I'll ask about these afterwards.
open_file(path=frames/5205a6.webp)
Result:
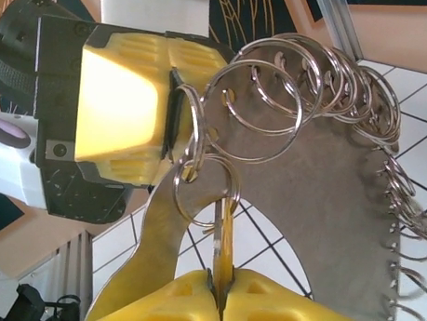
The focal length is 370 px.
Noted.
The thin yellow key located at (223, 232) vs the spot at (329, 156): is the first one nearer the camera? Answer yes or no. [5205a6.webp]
Yes
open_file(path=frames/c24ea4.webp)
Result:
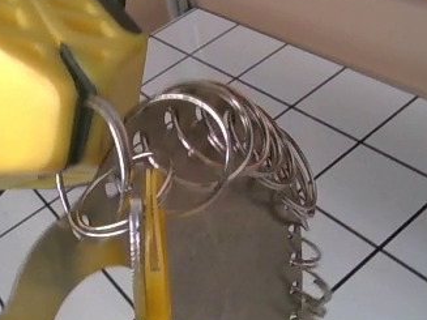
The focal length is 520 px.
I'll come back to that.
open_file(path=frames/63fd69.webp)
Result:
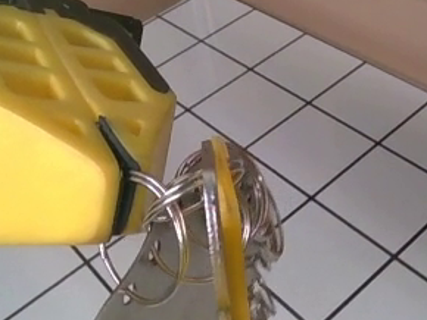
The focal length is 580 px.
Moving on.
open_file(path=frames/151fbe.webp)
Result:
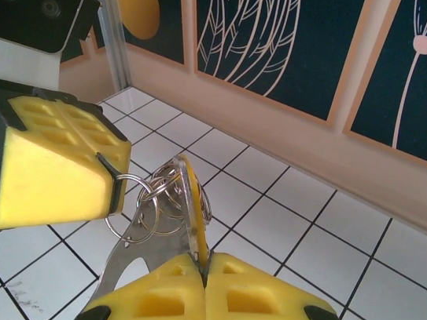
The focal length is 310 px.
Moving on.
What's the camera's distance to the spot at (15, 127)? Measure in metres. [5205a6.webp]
0.272
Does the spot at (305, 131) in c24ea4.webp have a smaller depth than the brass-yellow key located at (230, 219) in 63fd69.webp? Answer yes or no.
No
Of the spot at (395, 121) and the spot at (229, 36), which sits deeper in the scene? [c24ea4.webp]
spot at (229, 36)
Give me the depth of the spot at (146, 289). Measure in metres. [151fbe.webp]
0.070
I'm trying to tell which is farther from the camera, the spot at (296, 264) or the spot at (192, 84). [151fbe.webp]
spot at (192, 84)
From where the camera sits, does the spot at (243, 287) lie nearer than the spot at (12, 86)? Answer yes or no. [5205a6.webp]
Yes
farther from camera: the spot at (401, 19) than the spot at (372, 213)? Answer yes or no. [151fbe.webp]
No
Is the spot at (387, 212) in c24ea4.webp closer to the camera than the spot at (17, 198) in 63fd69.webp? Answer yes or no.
No
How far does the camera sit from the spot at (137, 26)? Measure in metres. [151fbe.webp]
0.756
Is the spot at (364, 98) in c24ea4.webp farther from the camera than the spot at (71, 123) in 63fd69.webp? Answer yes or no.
Yes
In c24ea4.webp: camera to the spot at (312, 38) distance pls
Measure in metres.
0.730
